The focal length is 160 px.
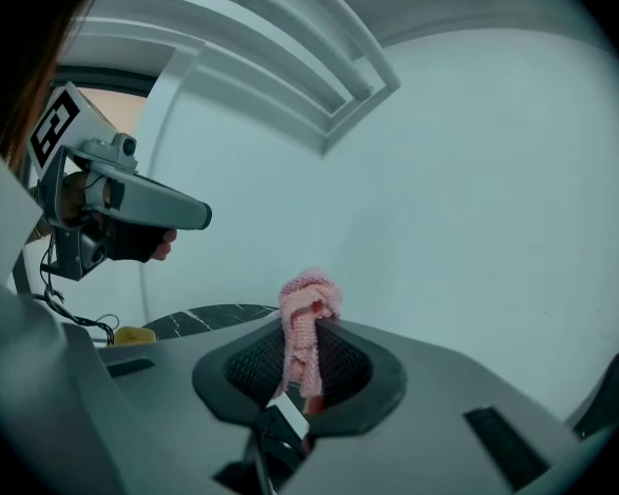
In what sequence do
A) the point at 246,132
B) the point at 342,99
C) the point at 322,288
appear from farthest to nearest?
the point at 342,99 > the point at 246,132 > the point at 322,288

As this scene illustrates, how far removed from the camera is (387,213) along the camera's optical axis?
0.712 m

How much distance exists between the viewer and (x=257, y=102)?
67.5 centimetres

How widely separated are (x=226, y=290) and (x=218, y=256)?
20.0cm

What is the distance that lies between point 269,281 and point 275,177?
0.643m

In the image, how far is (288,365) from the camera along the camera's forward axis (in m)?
0.097

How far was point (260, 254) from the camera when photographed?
91.7 centimetres

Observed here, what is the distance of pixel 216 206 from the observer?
702 millimetres

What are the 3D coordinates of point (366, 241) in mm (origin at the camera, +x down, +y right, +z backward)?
(-28, 292, -793)

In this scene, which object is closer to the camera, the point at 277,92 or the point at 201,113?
the point at 201,113

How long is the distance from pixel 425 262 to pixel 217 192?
99.5cm

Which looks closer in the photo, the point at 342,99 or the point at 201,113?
the point at 201,113

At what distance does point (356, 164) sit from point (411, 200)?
39.0 cm

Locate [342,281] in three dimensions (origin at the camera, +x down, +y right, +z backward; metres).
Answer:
(0.196, 0.185, -0.890)

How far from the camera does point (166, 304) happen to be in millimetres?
611

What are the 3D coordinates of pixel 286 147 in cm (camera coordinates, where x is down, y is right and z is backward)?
(-60.4, -14.0, -86.0)

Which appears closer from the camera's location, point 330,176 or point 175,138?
point 175,138

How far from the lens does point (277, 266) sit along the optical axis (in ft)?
3.316

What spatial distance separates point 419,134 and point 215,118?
1.000m

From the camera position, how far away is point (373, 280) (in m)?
0.753

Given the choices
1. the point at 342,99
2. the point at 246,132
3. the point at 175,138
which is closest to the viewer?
the point at 175,138

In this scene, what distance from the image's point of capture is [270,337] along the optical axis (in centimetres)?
8.2

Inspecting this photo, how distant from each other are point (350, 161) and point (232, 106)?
732 mm
